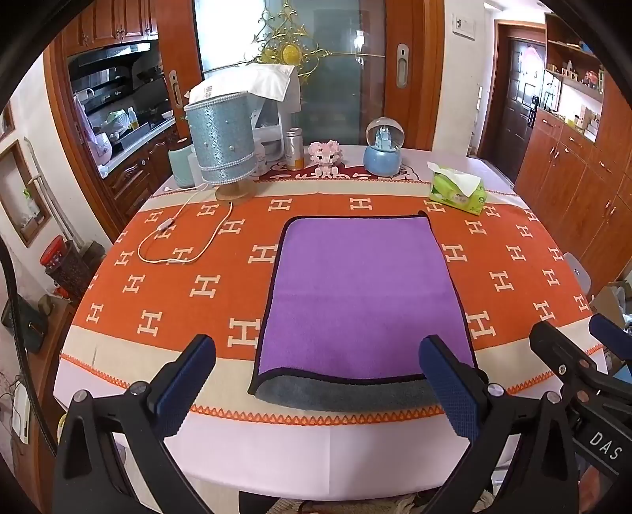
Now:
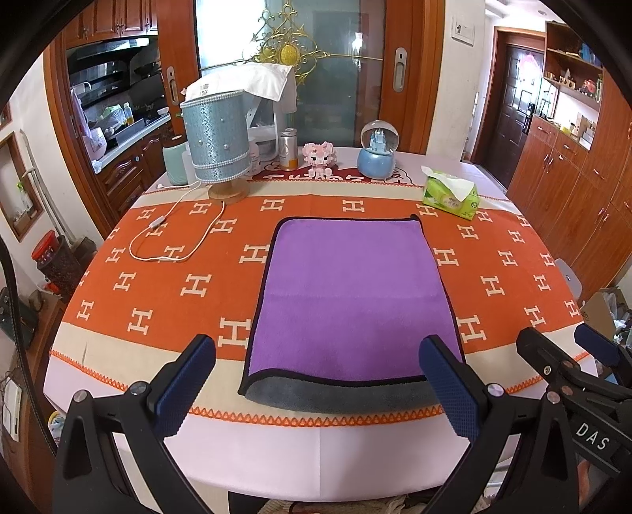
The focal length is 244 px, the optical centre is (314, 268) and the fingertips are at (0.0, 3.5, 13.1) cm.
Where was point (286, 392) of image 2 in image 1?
[296, 391]
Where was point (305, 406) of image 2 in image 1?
[315, 404]
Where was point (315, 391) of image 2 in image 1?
[324, 389]
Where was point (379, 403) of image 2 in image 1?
[389, 401]
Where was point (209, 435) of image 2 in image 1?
[220, 435]
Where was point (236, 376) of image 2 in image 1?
[246, 375]
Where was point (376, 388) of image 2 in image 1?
[385, 386]
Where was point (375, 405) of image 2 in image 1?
[384, 403]
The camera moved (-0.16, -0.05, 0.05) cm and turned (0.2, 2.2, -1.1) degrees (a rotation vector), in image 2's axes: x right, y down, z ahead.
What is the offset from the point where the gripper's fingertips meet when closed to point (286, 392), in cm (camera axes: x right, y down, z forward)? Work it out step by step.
In image 1: (296, 391)
Lens distortion: too large to triangulate
Depth ~ 24.6 cm
Right of the camera ~ -3.1 cm
Down from the camera ~ 13.9 cm
Offset = (right, down, depth) - fingertips = (-3.1, 13.9, 24.6) - (0.0, 3.5, 13.1) = (-3.1, 10.4, 11.5) cm
Between the fingers? no
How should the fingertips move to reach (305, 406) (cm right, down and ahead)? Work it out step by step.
In image 1: (315, 404)
Lens distortion: too large to triangulate
Depth ~ 23.9 cm
Right of the camera ~ -1.0 cm
Down from the camera ~ 15.3 cm
Offset = (right, down, depth) - fingertips = (-1.0, 15.3, 23.9) - (0.0, 3.5, 13.1) = (-1.0, 11.8, 10.8) cm
Between the fingers? no
